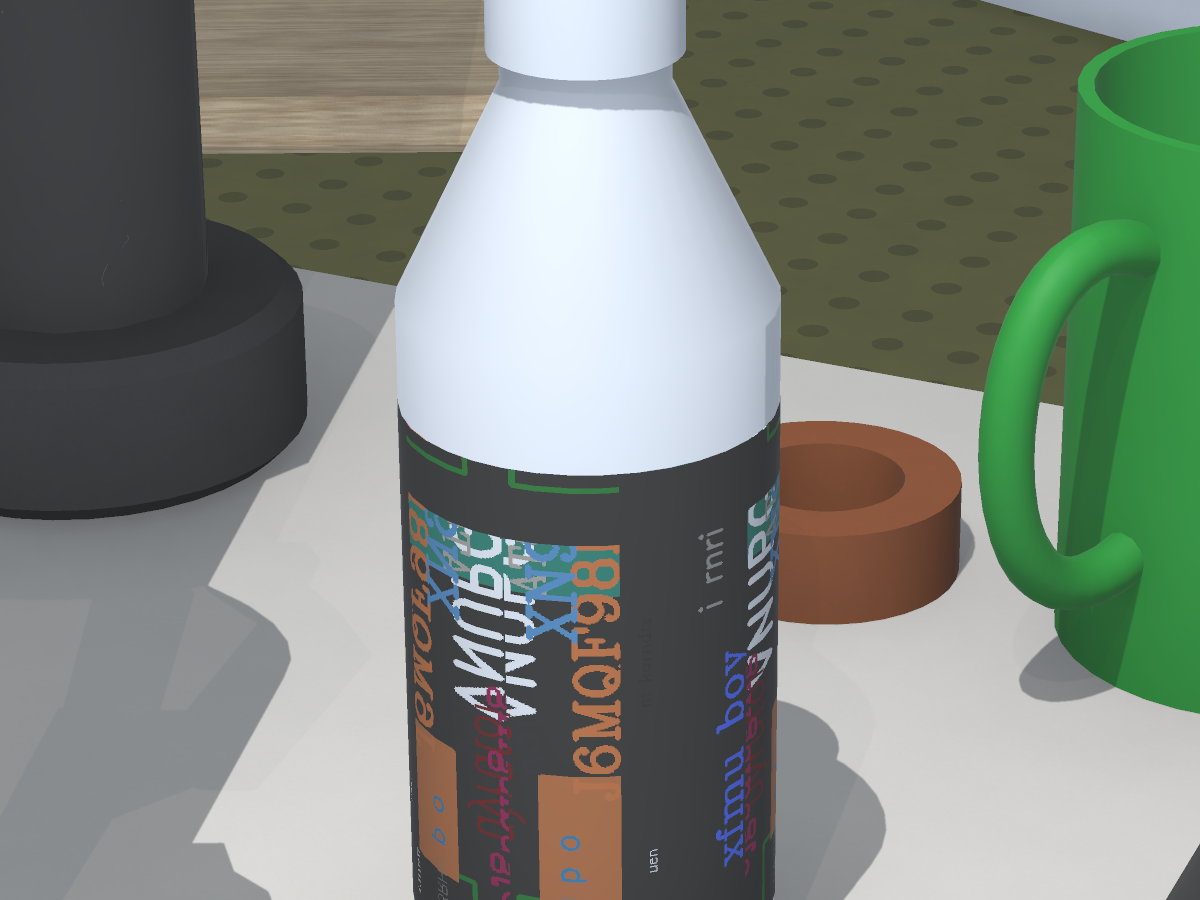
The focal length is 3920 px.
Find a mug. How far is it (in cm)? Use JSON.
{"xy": [1114, 384], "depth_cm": 71.4}
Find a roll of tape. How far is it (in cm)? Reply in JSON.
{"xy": [863, 523], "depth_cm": 75.7}
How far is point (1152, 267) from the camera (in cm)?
69.6
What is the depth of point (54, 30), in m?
0.779
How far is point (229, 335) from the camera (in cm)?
80.6
